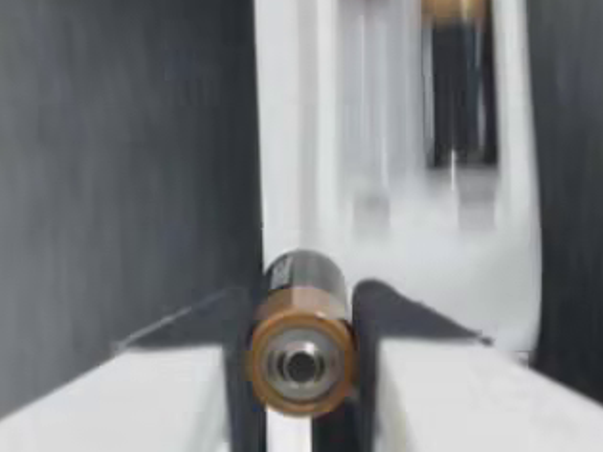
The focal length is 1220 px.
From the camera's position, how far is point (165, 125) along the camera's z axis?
0.852ft

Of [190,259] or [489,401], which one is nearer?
[489,401]

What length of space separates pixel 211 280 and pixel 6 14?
7.3cm

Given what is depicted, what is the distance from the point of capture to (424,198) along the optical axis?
0.231 metres

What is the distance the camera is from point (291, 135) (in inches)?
10.16

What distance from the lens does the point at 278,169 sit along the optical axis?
257 mm

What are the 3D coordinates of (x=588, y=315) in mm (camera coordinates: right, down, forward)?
(59, 18, 250)

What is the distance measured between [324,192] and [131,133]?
52 millimetres

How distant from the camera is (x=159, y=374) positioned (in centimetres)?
9.5

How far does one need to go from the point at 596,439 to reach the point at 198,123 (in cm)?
19.0

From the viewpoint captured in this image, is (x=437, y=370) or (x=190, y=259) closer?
(x=437, y=370)

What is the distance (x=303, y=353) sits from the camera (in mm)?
123

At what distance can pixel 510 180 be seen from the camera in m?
0.230

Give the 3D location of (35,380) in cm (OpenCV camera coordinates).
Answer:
(-5.5, 3.2, 24.9)

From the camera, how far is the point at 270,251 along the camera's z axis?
0.834 feet

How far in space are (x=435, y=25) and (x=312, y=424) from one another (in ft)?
0.271

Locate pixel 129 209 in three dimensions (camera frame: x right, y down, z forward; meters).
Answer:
(-0.036, -0.003, 0.256)

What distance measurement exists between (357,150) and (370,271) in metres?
0.023

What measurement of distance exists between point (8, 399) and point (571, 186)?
12.4 centimetres

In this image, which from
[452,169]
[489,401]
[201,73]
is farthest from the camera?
[201,73]

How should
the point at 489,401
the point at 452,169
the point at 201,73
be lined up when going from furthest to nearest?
the point at 201,73 → the point at 452,169 → the point at 489,401

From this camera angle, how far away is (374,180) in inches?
9.08

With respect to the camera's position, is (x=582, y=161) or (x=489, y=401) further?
(x=582, y=161)
